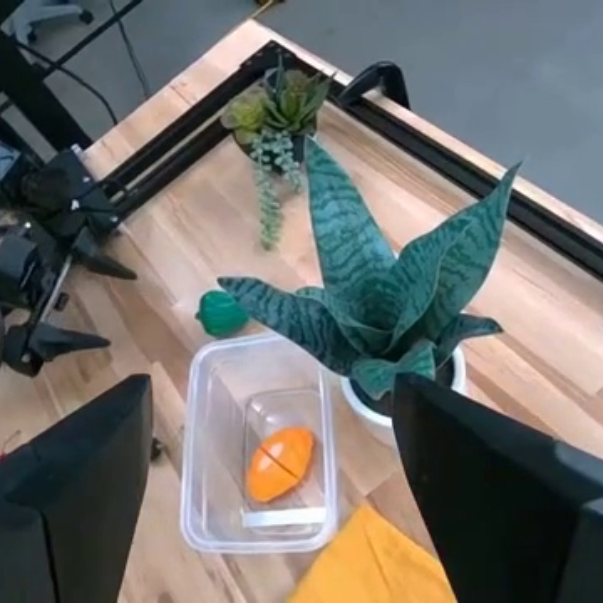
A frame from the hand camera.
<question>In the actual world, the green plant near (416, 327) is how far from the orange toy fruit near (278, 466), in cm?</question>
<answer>18.5cm</answer>
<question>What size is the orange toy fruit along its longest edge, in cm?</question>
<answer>7.7cm</answer>
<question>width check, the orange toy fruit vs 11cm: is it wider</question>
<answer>no</answer>
